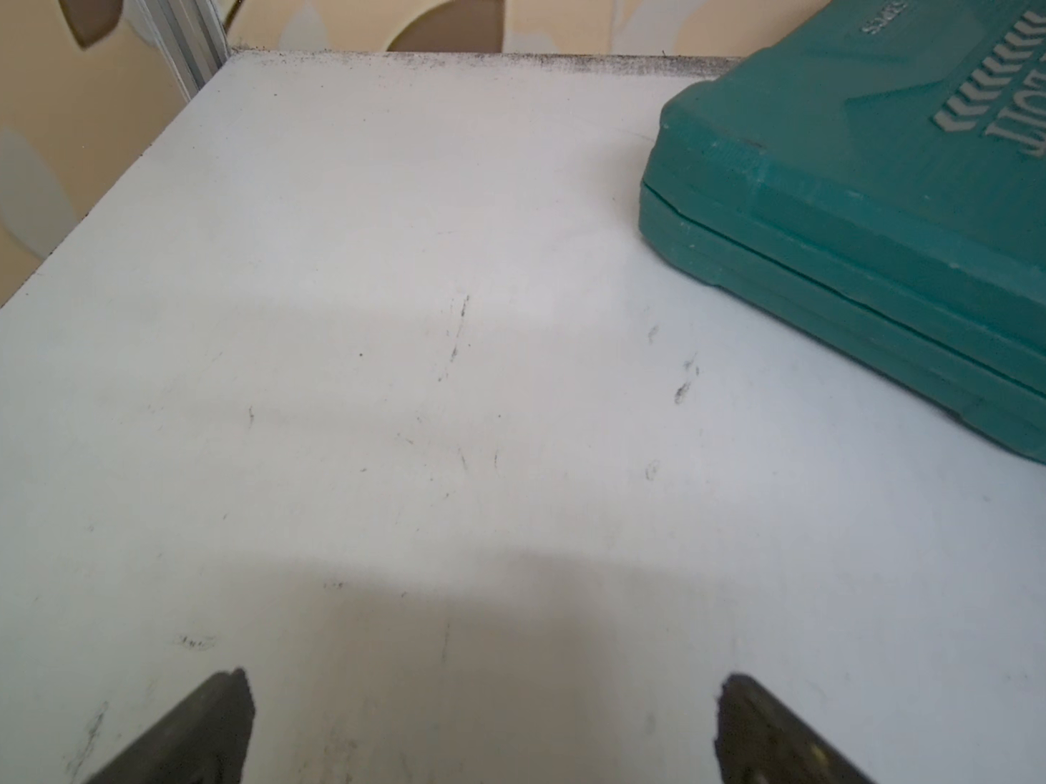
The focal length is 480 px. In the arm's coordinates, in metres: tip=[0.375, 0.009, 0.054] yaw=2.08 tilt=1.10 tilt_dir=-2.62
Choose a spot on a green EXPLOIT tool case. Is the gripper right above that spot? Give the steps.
Green EXPLOIT tool case: at (915, 177)
Spot straight below the gripper: (485, 724)
Error right in the image ~ 0.142 m
Error up in the image ~ 0.139 m
Image right, in the arm's axes = (cos(yaw), sin(yaw)) = (cos(2.08), sin(2.08)) = (-0.487, 0.873)
Image up, in the arm's axes = (-sin(yaw), cos(yaw)) = (-0.873, -0.487)
Move = error right * image right + error up * image up = 0.142 * (-0.487, 0.873) + 0.139 * (-0.873, -0.487) = (-0.191, 0.056) m
Target = tip + move = (0.375, 0.009) + (-0.191, 0.056) = (0.184, 0.065) m
Length of the move = sqrt((-0.191)**2 + 0.056**2) = 0.199 m
Lined up (within 0.02 m)? 0.199 >= 0.02, so no
